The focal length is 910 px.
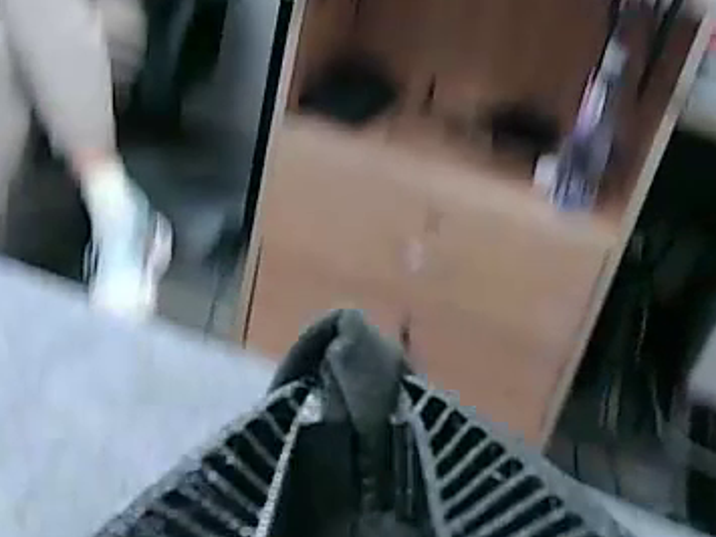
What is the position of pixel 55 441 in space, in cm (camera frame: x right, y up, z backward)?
(-19.3, -11.0, -60.4)

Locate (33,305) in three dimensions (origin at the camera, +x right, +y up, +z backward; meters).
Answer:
(-0.248, -0.028, -0.720)

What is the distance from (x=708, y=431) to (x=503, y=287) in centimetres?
76.5

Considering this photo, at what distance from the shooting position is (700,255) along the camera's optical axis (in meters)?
1.76

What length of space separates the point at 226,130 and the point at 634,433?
3.907ft

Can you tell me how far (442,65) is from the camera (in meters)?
1.56

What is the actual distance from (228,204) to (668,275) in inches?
39.41

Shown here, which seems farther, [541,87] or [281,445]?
[541,87]

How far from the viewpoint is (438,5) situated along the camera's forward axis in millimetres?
1515

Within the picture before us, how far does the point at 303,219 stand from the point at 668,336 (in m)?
0.89

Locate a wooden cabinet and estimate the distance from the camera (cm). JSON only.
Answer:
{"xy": [468, 184], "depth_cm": 132.5}

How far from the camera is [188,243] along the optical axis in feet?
6.54

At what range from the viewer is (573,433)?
1790mm

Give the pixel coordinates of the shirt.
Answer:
[349, 354]

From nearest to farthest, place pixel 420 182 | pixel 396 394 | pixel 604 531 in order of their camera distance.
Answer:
pixel 604 531
pixel 396 394
pixel 420 182

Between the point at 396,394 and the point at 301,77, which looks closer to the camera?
the point at 396,394

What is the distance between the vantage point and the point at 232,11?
210.5 cm

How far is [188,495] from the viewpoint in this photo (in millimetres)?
99

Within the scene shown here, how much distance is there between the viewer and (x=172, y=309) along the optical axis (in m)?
1.79
